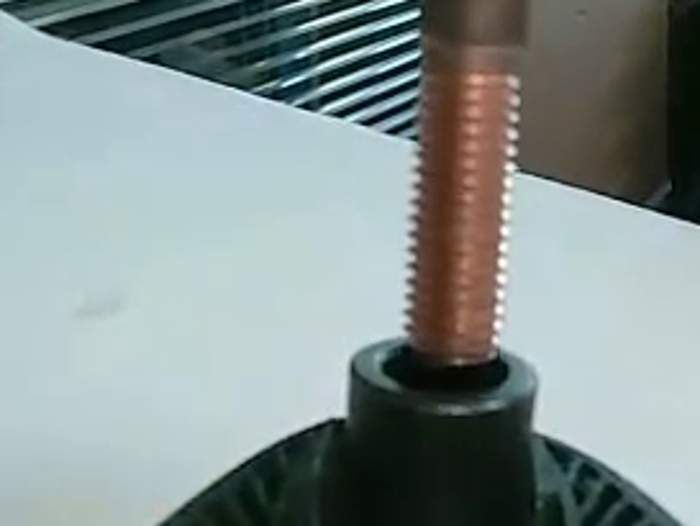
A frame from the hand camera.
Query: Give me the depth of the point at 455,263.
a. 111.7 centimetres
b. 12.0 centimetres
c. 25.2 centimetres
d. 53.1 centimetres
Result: b
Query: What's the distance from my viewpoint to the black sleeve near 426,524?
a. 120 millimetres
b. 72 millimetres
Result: a
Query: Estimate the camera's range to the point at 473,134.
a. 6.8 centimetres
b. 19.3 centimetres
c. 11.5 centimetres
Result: c
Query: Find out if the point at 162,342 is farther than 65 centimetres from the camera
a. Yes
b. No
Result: b
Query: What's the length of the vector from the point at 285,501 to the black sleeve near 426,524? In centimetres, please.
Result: 1.5 centimetres
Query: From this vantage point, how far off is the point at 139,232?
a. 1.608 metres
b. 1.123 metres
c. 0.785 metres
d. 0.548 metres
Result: d
